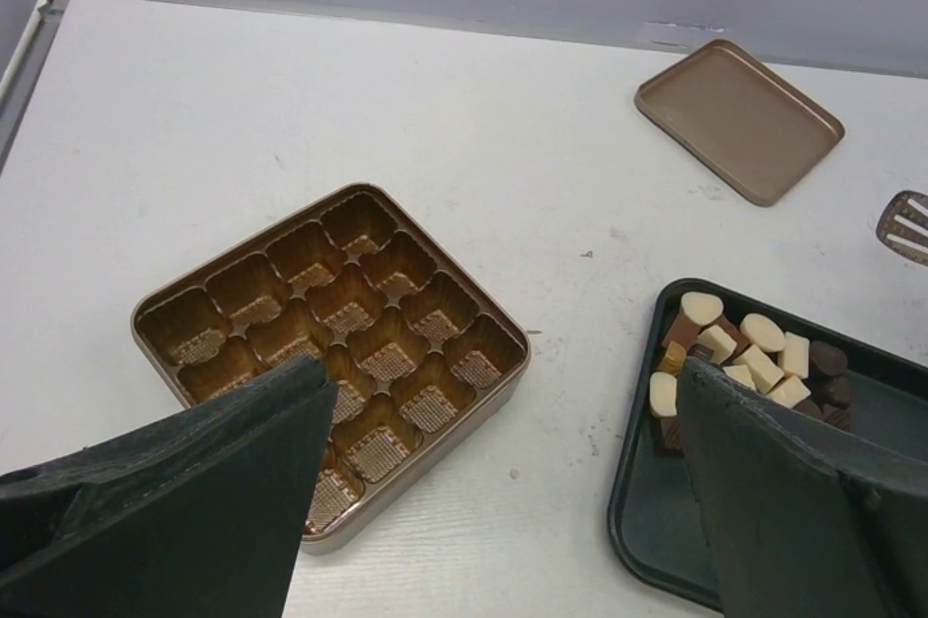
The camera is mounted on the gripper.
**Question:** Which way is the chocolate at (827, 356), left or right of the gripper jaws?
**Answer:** right

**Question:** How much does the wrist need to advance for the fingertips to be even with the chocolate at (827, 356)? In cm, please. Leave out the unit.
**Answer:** 18.5

